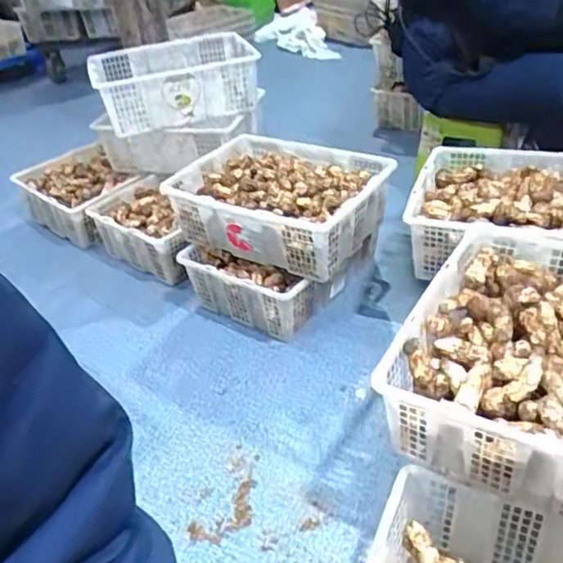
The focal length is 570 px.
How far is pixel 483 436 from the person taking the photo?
2.404 ft

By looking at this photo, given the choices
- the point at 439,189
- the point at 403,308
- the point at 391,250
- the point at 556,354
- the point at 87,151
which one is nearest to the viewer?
the point at 556,354

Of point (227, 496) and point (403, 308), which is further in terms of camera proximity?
point (403, 308)

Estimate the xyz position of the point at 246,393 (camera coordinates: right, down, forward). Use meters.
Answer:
(-0.073, 0.235, 1.204)

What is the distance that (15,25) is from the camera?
7.508 feet

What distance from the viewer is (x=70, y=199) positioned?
160.5 cm

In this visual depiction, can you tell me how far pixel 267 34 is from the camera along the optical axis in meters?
2.414

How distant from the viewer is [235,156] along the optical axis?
1375 millimetres

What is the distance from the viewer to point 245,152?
4.503 ft

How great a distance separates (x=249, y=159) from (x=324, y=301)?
381mm

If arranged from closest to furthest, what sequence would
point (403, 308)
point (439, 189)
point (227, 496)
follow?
1. point (227, 496)
2. point (439, 189)
3. point (403, 308)

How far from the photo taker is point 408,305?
1333 mm

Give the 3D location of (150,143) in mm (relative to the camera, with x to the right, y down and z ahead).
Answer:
(-367, -385, 1602)

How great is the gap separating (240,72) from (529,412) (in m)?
1.041

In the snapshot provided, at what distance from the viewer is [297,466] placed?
105.0cm

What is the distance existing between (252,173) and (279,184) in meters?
0.093

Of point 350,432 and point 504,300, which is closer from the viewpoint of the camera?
point 504,300

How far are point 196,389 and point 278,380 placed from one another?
0.173 meters

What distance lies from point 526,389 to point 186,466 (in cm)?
61.5

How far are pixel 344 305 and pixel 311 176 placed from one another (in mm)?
322

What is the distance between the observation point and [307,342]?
1317 millimetres

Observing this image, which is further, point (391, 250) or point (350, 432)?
point (391, 250)

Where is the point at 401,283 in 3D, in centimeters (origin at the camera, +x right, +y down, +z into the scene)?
(28.9, 0.5, 138.1)
